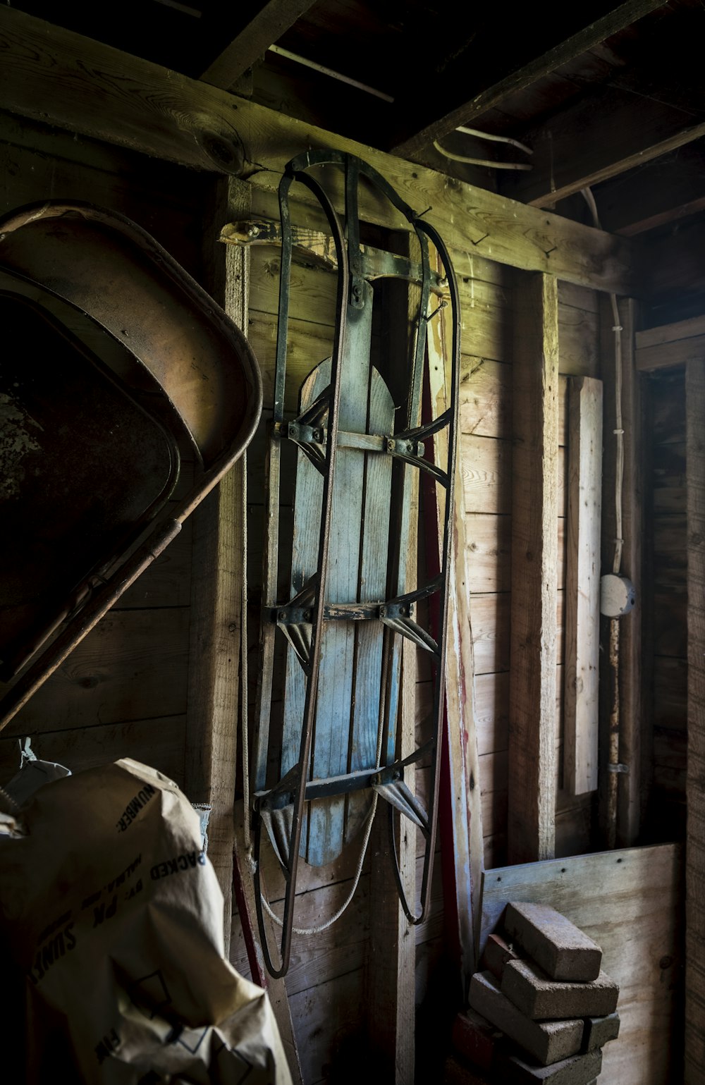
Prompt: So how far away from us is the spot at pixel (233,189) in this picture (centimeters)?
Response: Approx. 122.6 centimeters.

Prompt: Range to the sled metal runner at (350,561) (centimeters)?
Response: Approx. 130.5 centimeters.

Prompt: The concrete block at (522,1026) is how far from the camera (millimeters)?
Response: Approx. 1373 millimeters.

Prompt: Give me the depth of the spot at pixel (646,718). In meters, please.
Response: Approx. 1.791 meters.

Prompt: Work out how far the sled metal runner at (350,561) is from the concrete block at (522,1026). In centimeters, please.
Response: Approx. 74.9 centimeters.

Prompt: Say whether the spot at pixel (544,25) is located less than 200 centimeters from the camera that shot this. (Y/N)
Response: Y.

